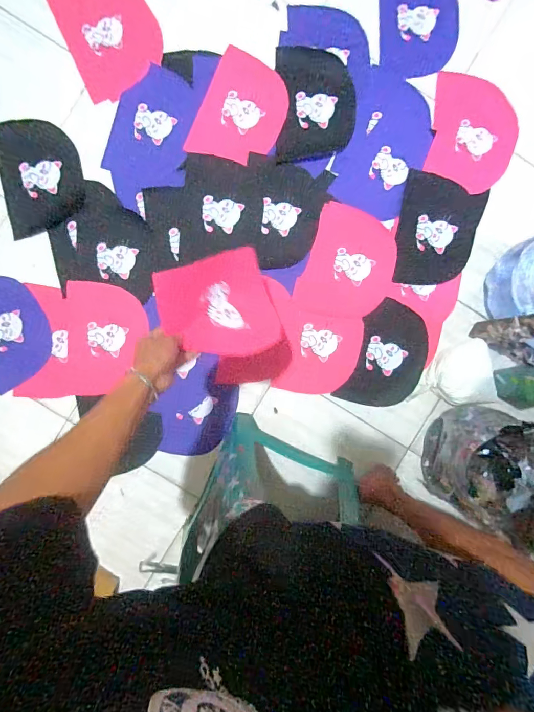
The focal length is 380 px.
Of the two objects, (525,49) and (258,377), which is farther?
(525,49)

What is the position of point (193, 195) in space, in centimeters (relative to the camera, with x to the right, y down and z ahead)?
(-19.0, -41.4, 96.4)

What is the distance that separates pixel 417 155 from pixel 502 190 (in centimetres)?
32.4

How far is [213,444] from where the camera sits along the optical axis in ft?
3.229

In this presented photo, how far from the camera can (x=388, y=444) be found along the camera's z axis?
1.004 metres

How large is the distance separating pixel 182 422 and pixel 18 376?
439 millimetres

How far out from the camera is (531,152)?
3.548 ft

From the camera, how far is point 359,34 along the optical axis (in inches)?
37.72

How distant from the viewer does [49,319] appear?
97.0 centimetres

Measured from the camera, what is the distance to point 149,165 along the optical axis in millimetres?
964

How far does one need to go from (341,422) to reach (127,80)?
1044 mm

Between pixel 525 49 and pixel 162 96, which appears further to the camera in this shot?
pixel 525 49

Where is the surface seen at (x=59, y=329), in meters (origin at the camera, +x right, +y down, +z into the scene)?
(-0.535, -0.068, 0.965)

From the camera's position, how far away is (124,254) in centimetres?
97.2

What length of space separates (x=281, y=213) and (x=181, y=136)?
1.060 ft

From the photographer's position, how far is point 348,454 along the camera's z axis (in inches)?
39.50

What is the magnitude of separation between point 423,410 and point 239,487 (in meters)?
0.612

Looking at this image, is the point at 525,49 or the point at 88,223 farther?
the point at 525,49

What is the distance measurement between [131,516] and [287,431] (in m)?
0.461

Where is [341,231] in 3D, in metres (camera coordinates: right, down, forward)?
(0.195, -0.324, 0.978)

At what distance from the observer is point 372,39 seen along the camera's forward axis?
0.959 metres
